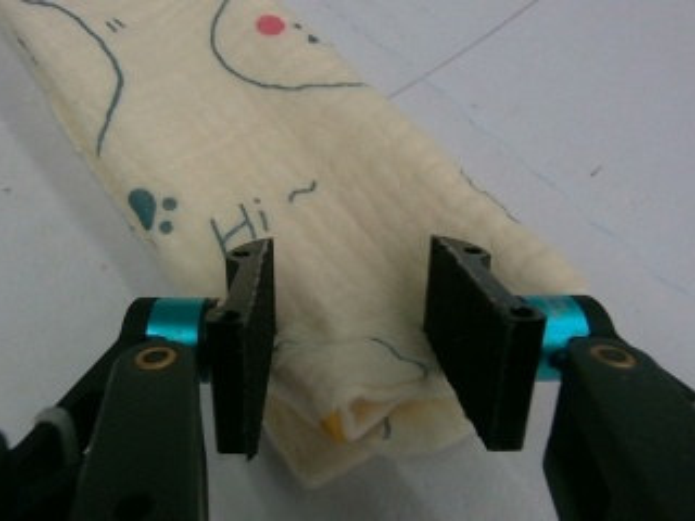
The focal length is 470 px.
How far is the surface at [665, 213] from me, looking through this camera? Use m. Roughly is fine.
0.13 m
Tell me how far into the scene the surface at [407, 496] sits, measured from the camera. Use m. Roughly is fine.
0.10 m
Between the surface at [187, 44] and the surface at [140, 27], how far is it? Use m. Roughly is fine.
0.02 m
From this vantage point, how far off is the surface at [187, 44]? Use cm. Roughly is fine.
14 cm
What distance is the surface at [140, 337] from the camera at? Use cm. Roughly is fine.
7 cm
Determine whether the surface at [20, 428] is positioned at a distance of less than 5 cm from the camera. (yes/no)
No
